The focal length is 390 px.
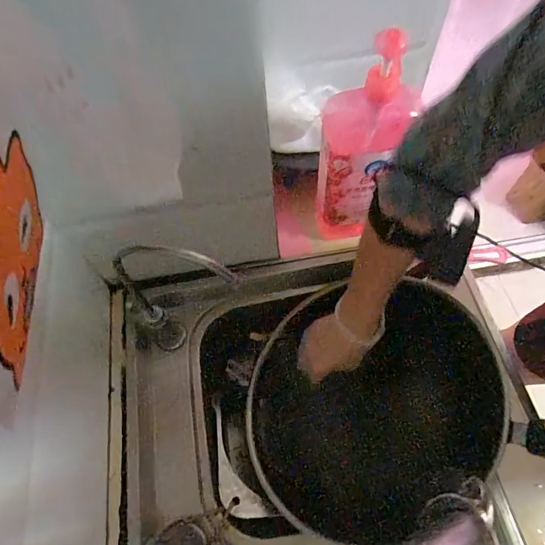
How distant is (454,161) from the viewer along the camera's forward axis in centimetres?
32.7

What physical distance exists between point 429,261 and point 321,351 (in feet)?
0.679

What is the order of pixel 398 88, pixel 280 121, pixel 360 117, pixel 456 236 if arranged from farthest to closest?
pixel 280 121 > pixel 360 117 > pixel 398 88 > pixel 456 236

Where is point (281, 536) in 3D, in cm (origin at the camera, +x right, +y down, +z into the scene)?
(1.1, 31.2, 44.9)

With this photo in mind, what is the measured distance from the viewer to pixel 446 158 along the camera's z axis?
325 mm

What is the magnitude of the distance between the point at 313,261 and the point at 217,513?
354 mm

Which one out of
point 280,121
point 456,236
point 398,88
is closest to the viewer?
point 456,236

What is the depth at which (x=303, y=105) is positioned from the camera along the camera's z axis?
0.558m

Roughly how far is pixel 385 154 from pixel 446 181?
0.435 feet

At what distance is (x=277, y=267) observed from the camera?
582 millimetres

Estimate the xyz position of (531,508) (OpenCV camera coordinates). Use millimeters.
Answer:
(300, 272, 426)

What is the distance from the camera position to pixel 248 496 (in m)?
0.476

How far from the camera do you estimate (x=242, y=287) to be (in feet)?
1.902

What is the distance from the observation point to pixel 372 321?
18.00 inches

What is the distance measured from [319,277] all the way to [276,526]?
0.334 metres

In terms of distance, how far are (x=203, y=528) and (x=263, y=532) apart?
7.0 cm

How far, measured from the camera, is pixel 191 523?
44.4 centimetres

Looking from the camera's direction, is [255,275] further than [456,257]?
Yes

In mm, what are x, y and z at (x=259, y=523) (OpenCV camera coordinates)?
(-15, 301, 457)

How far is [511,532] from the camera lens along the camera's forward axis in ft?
1.366

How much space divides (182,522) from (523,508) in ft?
1.295

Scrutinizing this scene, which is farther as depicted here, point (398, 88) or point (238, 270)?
point (238, 270)

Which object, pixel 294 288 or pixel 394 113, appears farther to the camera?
pixel 294 288
